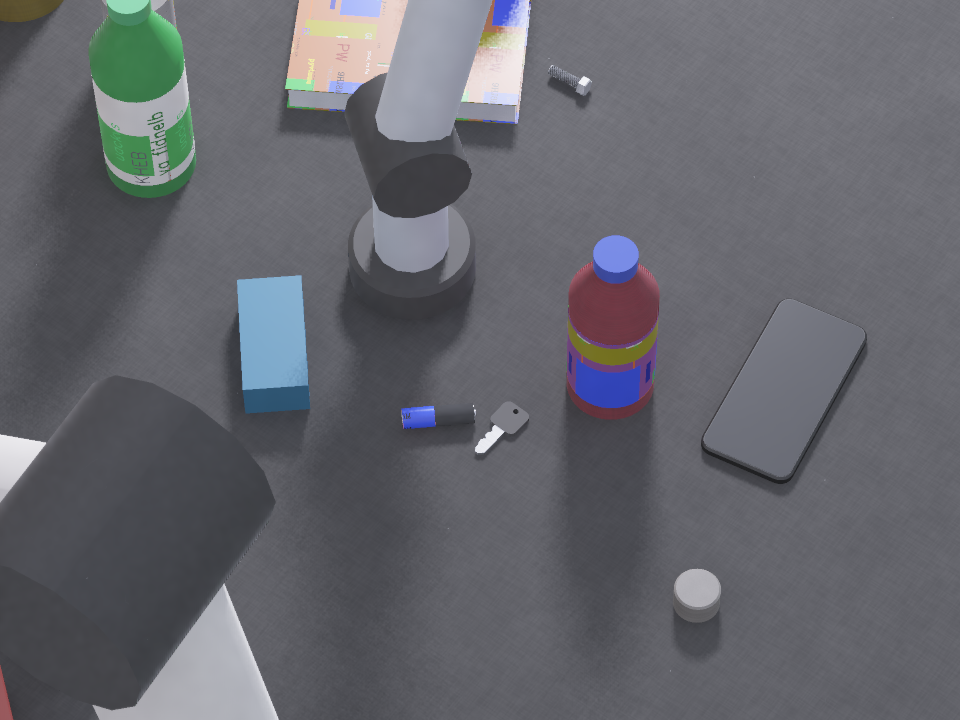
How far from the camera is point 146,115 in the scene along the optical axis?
8.137 ft

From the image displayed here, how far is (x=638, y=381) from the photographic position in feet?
7.951

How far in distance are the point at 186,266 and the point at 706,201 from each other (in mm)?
377

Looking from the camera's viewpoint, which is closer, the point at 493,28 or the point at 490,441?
the point at 490,441

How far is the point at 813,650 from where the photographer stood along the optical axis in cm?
235.2

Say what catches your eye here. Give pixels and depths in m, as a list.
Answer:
- cylinder (696, 595): 2.353 m
- bolt (571, 80): 2.606 m

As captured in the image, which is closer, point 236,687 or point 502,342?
point 236,687

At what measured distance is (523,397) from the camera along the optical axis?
2464 millimetres

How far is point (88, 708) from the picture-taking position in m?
2.332

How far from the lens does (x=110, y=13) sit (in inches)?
95.41

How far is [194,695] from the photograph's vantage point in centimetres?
159.4

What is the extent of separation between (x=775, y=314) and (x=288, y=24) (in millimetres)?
443

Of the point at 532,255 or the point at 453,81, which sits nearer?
the point at 453,81

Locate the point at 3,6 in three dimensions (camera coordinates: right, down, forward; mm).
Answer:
(-355, -263, 2637)

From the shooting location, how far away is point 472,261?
8.174 feet

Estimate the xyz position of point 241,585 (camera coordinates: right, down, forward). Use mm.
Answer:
(-160, 152, 2383)

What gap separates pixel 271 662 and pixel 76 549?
2.817ft

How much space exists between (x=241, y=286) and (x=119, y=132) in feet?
0.464
